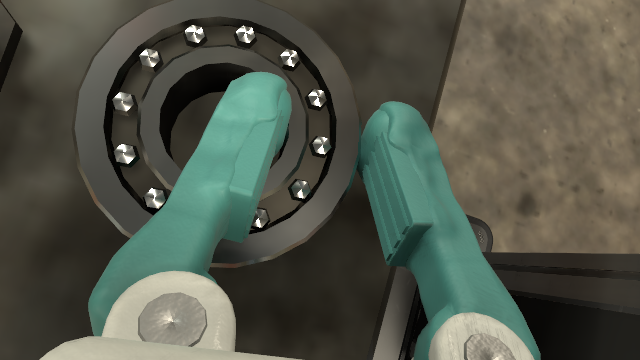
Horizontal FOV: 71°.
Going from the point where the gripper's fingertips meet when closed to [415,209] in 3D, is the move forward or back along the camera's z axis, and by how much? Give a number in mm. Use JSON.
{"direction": "back", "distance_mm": 28}

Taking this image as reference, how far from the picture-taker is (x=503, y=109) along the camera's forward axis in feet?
3.974

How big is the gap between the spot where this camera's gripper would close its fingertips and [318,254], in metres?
0.061

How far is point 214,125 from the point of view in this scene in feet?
0.324

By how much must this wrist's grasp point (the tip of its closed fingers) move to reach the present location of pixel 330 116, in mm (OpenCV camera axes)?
(2, -2, 0)

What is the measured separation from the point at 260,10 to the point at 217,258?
0.066m

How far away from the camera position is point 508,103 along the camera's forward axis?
1217mm

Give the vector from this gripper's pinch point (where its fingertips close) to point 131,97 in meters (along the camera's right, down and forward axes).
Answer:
(-0.048, -0.005, -0.012)

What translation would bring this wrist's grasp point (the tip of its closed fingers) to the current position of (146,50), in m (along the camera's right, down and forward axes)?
(-0.045, -0.017, -0.010)

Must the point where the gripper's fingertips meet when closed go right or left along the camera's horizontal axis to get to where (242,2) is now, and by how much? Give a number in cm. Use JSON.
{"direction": "left", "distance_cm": 2.2}

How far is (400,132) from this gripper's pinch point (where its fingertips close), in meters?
0.023

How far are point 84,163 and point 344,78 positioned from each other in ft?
0.223

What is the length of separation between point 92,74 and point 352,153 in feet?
0.220

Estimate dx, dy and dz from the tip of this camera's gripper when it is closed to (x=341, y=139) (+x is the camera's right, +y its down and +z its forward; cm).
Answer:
(0.4, 0.5, -0.4)

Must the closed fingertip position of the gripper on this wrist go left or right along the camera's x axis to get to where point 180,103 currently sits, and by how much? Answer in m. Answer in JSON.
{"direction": "left", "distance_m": 0.041}

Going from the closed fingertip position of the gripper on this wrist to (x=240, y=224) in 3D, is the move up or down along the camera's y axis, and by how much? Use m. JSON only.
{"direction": "down", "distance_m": 0.025}

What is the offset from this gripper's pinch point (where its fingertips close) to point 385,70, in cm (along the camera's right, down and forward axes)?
(2.6, -2.9, 6.1)

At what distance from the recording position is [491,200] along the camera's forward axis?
1.163 meters

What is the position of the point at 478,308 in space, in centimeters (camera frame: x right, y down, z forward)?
(2.9, 2.3, 8.1)

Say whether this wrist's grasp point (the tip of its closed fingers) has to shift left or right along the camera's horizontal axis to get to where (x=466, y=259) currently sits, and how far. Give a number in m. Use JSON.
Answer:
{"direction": "right", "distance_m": 0.028}
